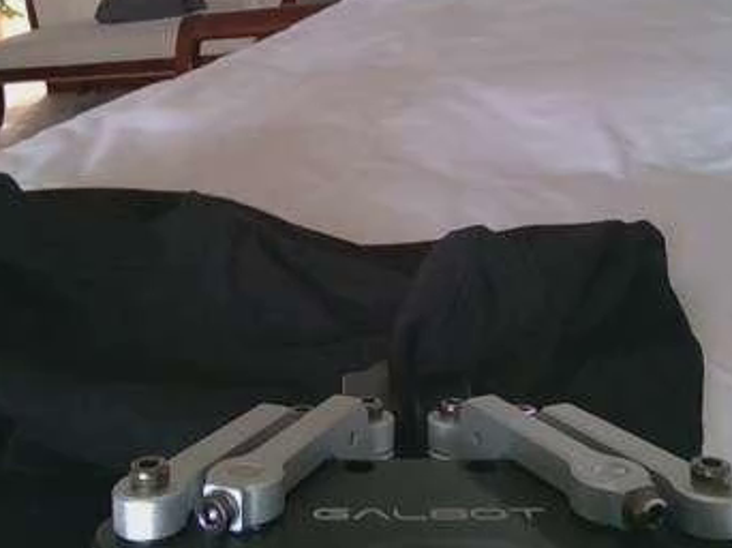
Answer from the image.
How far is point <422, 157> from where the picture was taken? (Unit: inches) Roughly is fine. 24
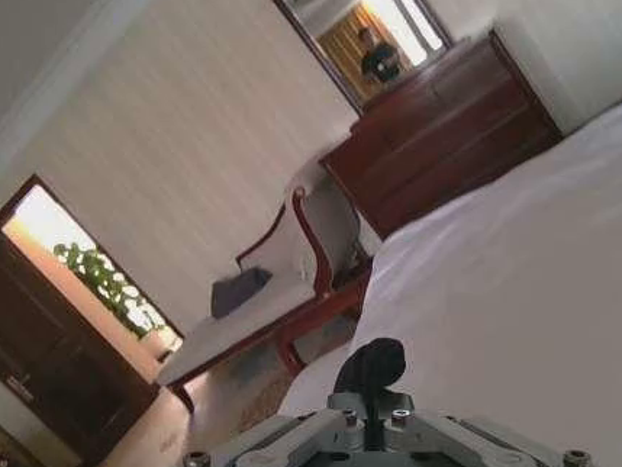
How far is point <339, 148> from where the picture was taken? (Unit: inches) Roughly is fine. 128
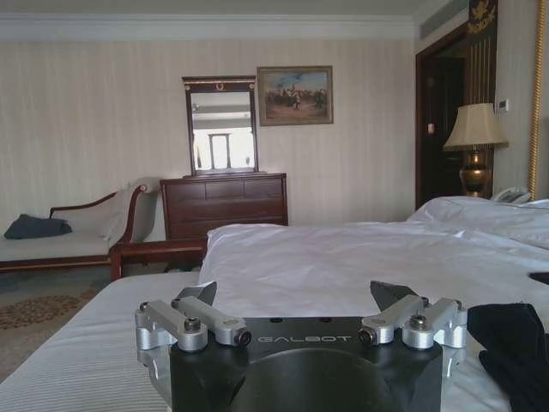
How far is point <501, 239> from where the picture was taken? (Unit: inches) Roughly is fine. 48
